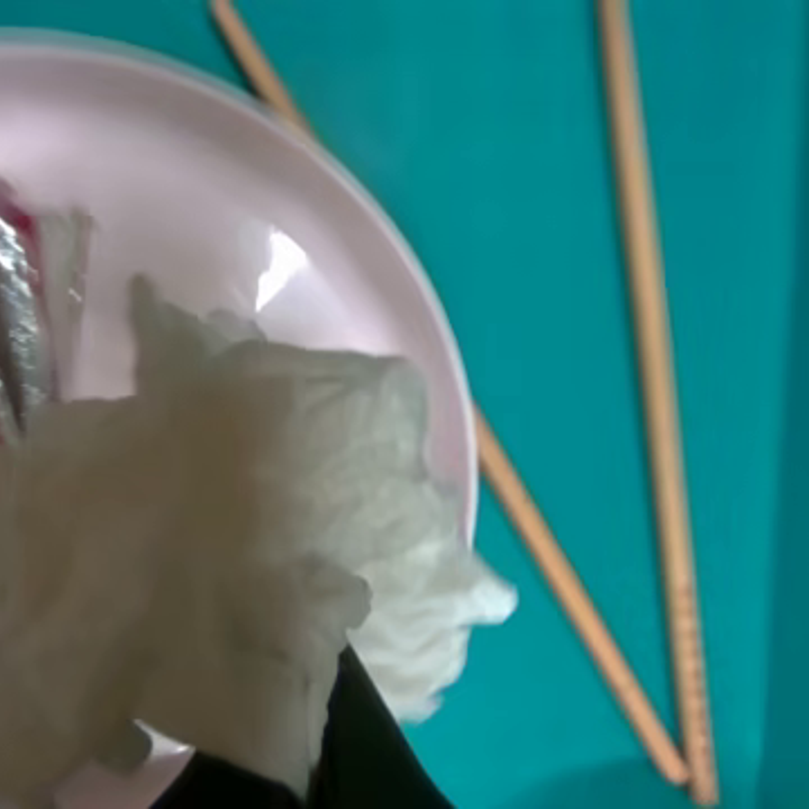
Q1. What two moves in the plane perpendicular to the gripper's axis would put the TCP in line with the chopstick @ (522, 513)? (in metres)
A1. 0.056 m right; 0.036 m down.

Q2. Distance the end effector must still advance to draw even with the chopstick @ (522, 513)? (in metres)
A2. 0.087 m.

